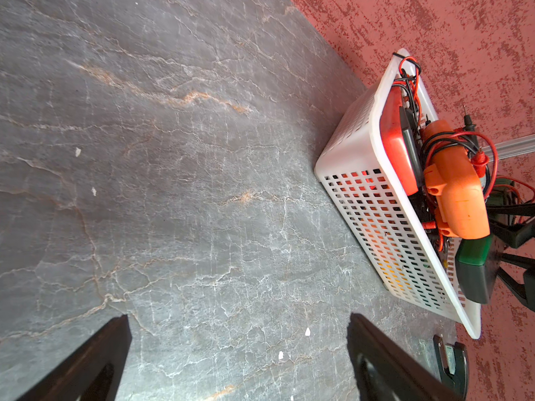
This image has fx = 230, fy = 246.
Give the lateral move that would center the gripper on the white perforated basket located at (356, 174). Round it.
14 centimeters to the right
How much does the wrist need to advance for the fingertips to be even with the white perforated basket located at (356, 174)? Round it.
19 centimeters
